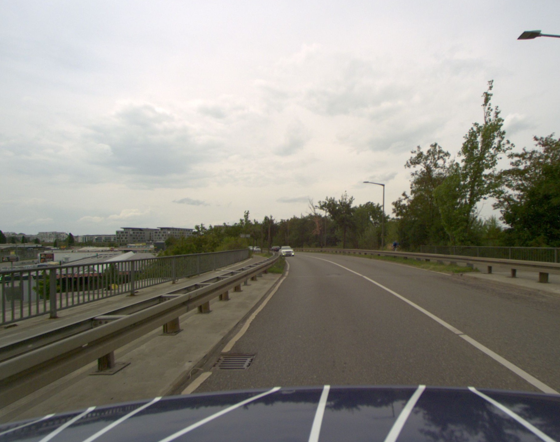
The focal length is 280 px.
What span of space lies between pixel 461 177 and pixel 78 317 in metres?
18.7

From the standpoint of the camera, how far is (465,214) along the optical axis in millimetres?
17113

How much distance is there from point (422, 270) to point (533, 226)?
819 centimetres

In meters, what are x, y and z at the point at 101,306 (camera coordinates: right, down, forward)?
(-4.38, 2.18, 7.79)

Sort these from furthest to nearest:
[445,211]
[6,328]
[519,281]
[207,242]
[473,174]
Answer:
1. [207,242]
2. [445,211]
3. [473,174]
4. [519,281]
5. [6,328]

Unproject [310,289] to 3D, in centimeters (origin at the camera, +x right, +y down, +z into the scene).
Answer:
(117, 249, 1006)

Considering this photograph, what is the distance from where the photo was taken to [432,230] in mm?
22041

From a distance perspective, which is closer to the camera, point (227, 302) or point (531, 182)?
point (227, 302)

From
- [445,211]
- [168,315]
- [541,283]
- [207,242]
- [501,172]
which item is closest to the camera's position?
[168,315]

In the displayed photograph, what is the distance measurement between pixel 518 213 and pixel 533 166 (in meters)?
8.12

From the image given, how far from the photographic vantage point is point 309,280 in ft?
41.7

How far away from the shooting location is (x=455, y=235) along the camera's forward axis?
56.8 ft

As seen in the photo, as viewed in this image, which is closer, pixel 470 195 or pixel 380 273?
pixel 380 273

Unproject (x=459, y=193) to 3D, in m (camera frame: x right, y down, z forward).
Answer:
(11.17, -1.78, 16.04)

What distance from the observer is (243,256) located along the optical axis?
971 inches

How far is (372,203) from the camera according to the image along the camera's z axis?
213 ft

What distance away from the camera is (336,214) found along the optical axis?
38.8 metres

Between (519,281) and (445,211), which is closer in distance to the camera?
(519,281)

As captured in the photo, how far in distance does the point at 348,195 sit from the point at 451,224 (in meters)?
21.6

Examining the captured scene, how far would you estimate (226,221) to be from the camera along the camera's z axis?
82.4 metres

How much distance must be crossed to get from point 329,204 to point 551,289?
35.0 metres

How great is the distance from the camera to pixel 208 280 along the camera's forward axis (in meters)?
12.6

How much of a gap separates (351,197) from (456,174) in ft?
67.2
